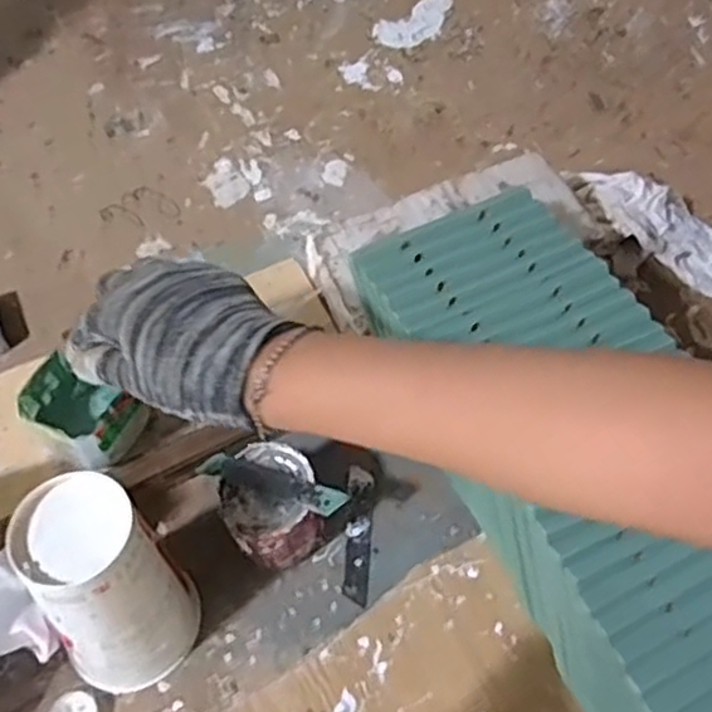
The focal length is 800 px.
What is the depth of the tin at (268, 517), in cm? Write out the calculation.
Opposite edges: (270, 441), (271, 570)
Actual size ≈ 9.0 cm
Size in pixels = √((271 - 270)² + (570 - 441)²) = 129 px
Depth = focal length × actual size / size in pixels = 800 × 9.0 / 129 = 55.8 cm
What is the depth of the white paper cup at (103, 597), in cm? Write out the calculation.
Opposite edges: (40, 485), (167, 676)
Actual size ≈ 13.7 cm
Size in pixels = √((167 - 40)² + (676 - 485)²) = 229 px
Depth = focal length × actual size / size in pixels = 800 × 13.7 / 229 = 47.9 cm
